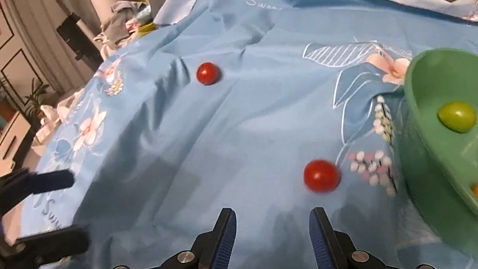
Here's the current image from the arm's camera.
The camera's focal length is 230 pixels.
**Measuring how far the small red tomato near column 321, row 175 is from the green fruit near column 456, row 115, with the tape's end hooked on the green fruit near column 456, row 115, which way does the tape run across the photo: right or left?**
left

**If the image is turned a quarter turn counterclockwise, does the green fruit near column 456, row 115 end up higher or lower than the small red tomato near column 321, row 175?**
higher

